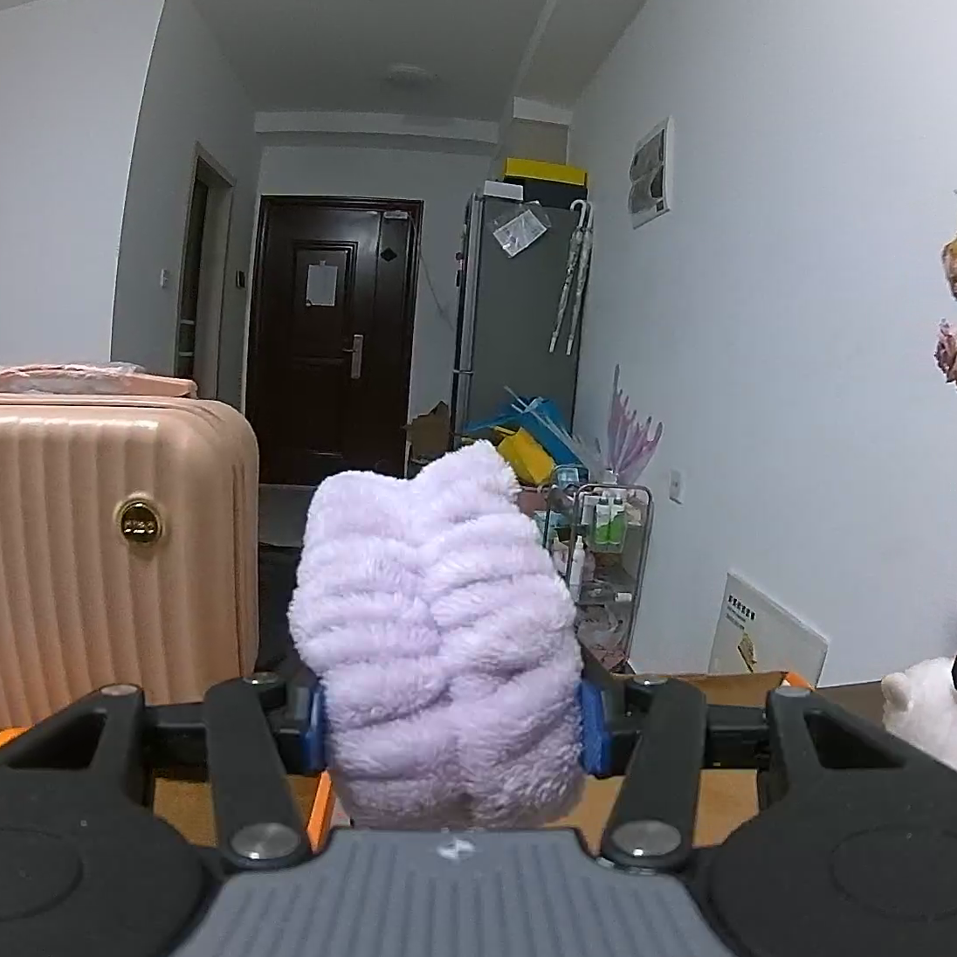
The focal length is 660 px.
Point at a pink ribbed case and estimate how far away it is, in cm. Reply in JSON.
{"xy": [42, 552], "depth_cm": 33.0}
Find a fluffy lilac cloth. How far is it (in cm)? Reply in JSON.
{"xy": [430, 615], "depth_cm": 12.3}
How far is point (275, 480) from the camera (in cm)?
472.9
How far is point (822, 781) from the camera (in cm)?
6.6
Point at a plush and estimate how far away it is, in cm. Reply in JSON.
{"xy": [915, 717], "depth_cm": 20.3}
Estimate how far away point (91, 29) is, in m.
1.976
